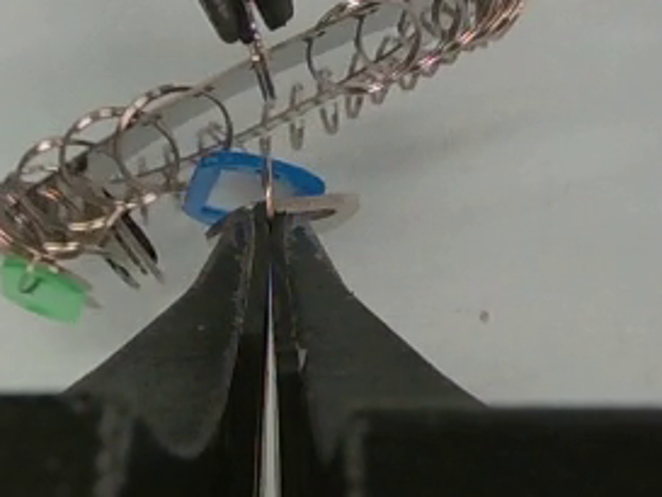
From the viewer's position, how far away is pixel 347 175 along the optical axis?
37.2 centimetres

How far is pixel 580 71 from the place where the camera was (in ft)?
1.355

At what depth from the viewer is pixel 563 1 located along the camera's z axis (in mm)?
419

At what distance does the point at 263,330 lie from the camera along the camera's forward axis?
0.324 feet

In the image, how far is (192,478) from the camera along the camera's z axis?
46 mm

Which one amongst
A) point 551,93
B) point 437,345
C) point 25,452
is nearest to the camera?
point 25,452

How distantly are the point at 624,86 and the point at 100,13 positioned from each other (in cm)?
22.7

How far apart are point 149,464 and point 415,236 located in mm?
334

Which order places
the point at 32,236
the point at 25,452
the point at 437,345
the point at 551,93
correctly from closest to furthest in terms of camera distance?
the point at 25,452
the point at 32,236
the point at 437,345
the point at 551,93

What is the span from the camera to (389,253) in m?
0.369

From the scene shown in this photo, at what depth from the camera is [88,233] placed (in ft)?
0.694

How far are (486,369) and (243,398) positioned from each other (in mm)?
294

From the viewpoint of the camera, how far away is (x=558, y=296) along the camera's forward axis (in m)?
0.384

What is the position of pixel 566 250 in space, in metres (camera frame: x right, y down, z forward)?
(0.094, 0.000, 0.389)

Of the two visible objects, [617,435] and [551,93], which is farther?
[551,93]

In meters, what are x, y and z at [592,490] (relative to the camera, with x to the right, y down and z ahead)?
(0.009, 0.008, 0.034)

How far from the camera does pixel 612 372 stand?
38.2 cm

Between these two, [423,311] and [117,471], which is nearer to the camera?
[117,471]

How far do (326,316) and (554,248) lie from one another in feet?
0.986

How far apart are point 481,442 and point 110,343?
0.310 metres

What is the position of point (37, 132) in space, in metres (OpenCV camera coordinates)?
(-0.108, -0.043, 0.341)

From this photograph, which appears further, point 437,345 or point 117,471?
point 437,345

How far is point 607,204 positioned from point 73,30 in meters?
0.228
